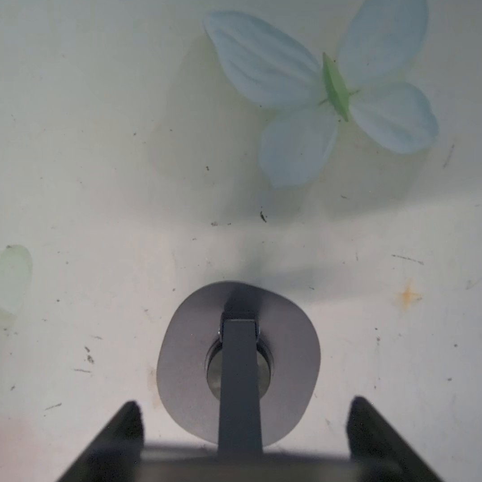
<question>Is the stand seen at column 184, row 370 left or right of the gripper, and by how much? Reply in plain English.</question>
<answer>That's 28 mm left.</answer>
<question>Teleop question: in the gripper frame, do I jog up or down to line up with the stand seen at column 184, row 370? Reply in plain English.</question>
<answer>The gripper should go down.</answer>
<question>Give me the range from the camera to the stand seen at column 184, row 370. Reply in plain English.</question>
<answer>Looks like 158 mm.</answer>
